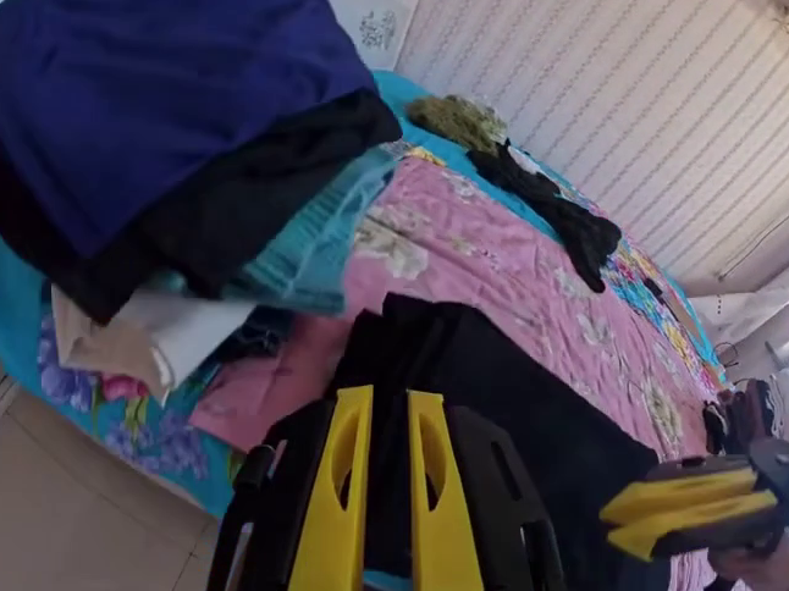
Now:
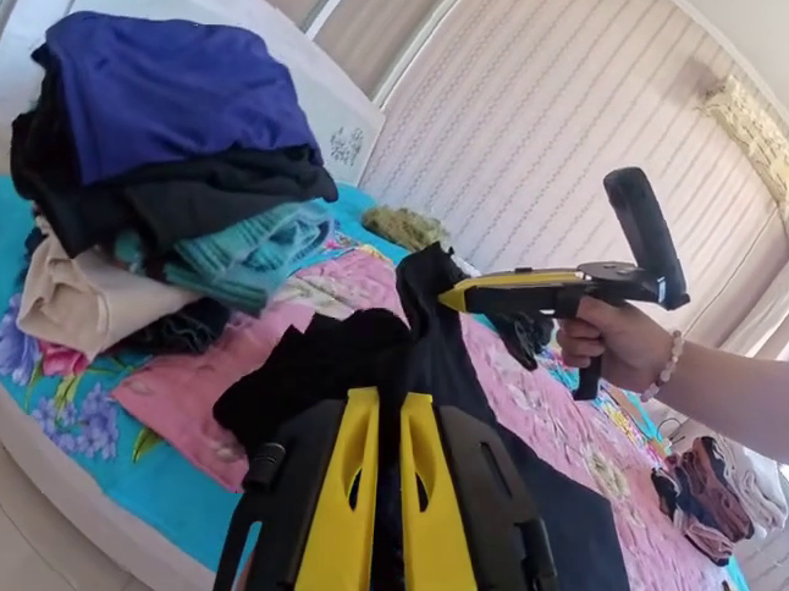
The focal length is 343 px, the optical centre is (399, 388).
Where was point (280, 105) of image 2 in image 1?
[318, 39]
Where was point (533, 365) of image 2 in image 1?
[599, 286]
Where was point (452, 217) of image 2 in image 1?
[505, 101]
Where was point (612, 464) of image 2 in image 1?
[669, 400]
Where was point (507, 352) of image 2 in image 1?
[574, 271]
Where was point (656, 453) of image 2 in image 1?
[709, 379]
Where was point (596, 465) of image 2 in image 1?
[654, 402]
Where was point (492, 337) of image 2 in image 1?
[559, 254]
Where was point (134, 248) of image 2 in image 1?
[176, 278]
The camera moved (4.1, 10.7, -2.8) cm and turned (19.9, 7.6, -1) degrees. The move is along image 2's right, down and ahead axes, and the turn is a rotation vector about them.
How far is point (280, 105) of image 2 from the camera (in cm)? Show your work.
In image 1: (318, 39)
Lens distortion: too large to triangulate
Depth by eye ≈ 28.1 cm
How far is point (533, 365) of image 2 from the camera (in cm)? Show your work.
In image 1: (599, 286)
Lens distortion: too large to triangulate
Depth by eye ≈ 96.4 cm
